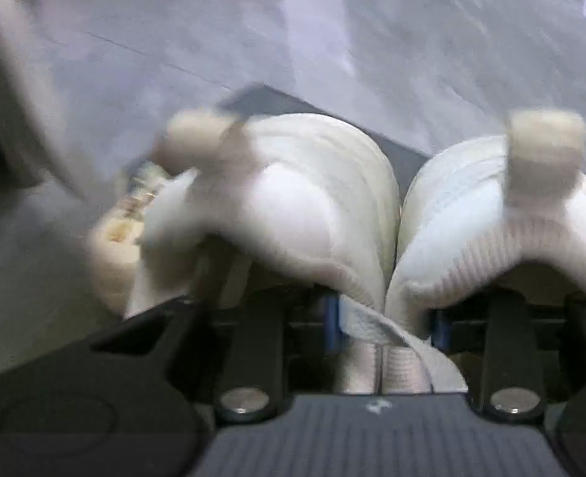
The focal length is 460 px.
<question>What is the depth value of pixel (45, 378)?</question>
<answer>0.066 meters</answer>
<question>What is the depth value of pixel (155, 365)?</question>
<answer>0.073 meters</answer>
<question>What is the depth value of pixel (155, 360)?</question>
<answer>0.075 meters</answer>
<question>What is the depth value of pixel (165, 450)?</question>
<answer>0.054 meters</answer>
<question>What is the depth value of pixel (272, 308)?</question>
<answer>0.092 meters</answer>
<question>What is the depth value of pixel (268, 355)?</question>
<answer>0.077 meters</answer>
